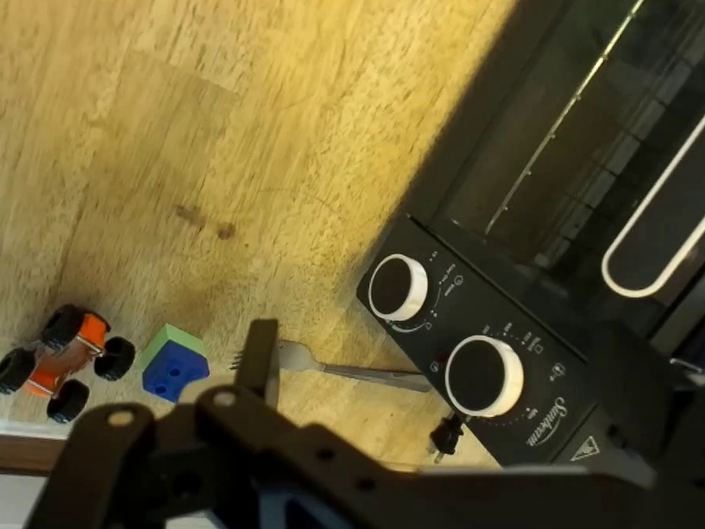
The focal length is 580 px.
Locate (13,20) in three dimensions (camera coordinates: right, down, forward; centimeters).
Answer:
(-17.6, -12.7, 29.4)

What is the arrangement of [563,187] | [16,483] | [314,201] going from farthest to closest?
[16,483]
[314,201]
[563,187]

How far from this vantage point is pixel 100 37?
0.311 metres

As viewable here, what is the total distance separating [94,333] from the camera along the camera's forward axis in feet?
1.224

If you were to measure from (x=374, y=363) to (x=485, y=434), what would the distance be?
0.637 ft

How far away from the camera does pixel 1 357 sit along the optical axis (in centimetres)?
38.8

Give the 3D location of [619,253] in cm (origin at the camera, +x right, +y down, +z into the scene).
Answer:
(10.8, -0.4, 23.8)

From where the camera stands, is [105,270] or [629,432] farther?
[105,270]

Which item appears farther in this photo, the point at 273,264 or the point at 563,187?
the point at 273,264

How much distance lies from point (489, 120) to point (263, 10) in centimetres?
14.8

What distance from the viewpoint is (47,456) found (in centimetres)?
167.7

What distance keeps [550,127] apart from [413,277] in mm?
115

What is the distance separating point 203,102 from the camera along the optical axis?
1.136ft

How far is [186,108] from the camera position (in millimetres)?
345

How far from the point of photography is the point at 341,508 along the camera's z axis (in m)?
0.079

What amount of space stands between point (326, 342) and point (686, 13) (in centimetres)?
31.7

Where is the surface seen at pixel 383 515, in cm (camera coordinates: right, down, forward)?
(0.4, 3.4, 7.7)

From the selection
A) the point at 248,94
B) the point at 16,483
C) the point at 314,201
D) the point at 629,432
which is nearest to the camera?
the point at 629,432

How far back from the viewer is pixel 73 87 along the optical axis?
0.319 meters

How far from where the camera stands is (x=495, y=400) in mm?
291

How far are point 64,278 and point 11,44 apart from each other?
0.146 m

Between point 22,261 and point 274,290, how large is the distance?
16.8 cm

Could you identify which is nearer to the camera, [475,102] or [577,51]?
[577,51]
